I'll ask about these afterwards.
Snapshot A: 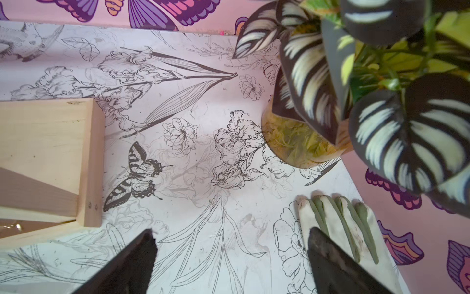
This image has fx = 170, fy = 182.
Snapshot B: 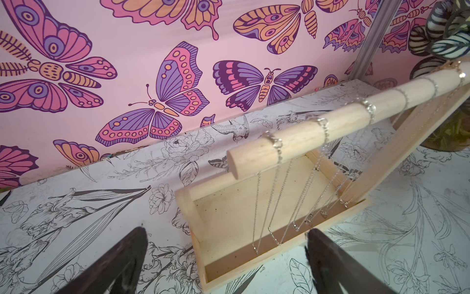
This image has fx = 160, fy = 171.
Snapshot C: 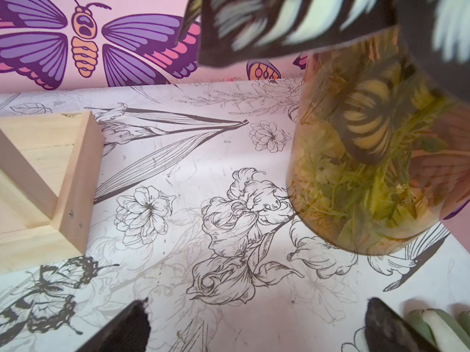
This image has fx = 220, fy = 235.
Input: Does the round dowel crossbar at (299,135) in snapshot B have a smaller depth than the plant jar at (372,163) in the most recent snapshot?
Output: yes
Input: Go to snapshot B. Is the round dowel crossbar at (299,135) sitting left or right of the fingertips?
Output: right
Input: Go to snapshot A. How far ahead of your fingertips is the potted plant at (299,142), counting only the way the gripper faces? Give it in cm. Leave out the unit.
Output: 17.5
